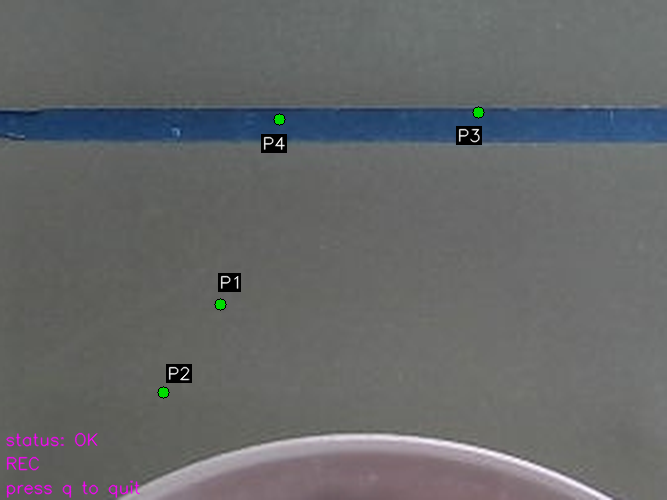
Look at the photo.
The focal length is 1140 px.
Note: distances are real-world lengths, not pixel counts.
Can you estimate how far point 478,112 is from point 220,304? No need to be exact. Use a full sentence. Measured point to point, point 220,304 and point 478,112 are 10 cm apart.
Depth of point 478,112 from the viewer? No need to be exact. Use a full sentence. From the viewpoint of this photo, point 478,112 is 34 cm away.
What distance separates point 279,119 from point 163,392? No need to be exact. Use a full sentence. The distance separating point 279,119 and point 163,392 is roughly 9 cm.
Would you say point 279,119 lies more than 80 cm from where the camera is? No
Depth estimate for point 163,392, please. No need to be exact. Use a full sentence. As far as I can tell, point 163,392 is 33 cm from the camera.
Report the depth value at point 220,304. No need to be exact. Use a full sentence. As far as I can tell, point 220,304 is 34 cm from the camera.
